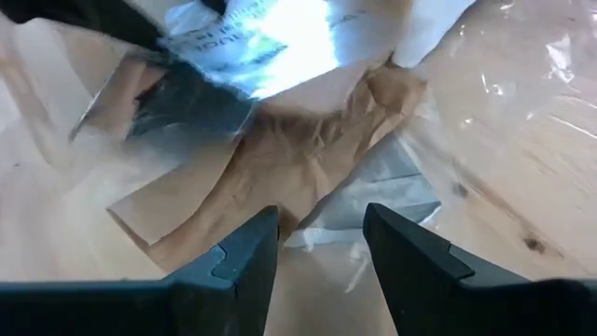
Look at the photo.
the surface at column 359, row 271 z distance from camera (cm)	10.6
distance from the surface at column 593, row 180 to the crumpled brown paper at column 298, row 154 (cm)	10.0
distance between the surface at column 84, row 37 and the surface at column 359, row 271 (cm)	22.6
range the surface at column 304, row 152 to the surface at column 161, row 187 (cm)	7.0
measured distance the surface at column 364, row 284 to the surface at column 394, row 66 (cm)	8.8
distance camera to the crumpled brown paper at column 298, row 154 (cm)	12.5
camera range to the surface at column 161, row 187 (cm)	14.1
